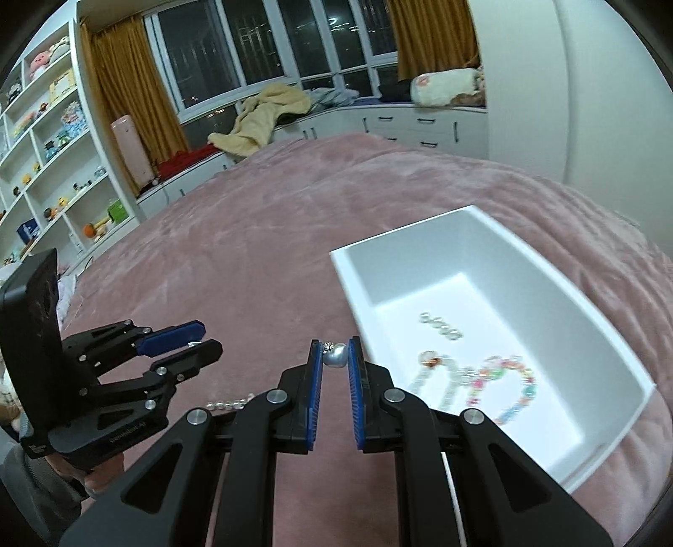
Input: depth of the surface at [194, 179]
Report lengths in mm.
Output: 1473 millimetres
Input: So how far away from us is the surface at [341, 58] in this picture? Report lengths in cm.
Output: 206.1 centimetres
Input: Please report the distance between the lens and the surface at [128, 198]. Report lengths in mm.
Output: 1047 millimetres
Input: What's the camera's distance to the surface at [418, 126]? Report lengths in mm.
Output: 1451 millimetres
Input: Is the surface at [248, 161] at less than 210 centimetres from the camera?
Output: yes
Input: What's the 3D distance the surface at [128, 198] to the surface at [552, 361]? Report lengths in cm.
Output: 171.6 centimetres
